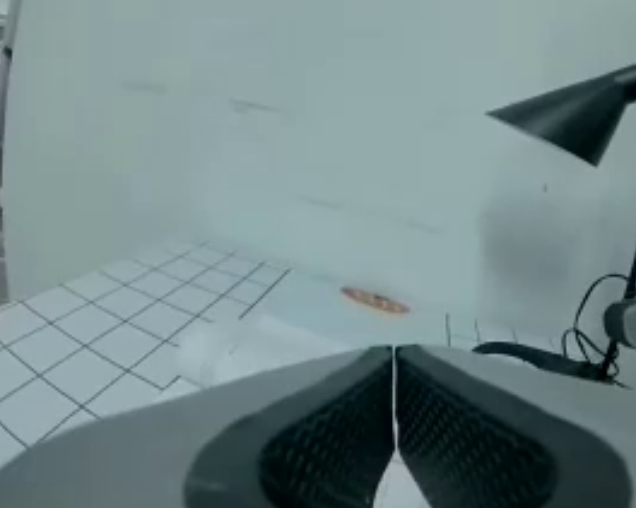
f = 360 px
Compute the depth of the spot at [589, 287] in camera coordinates. 0.545 metres, roughly.
Compute the depth of the spot at [384, 61] in camera coordinates. 0.568 metres, roughly.
Compute the depth of the spot at [461, 78] in camera coordinates. 0.529 metres, roughly.
Compute the depth of the spot at [186, 415] in camera coordinates. 0.076 metres, roughly.
Compute the depth of the spot at [49, 160] in camera coordinates. 0.978 metres, roughly.
Compute the depth of the spot at [340, 290] in camera coordinates. 0.670 metres, roughly.
What distance separates the spot at [384, 61] from the spot at [461, 78]? ~0.141 metres
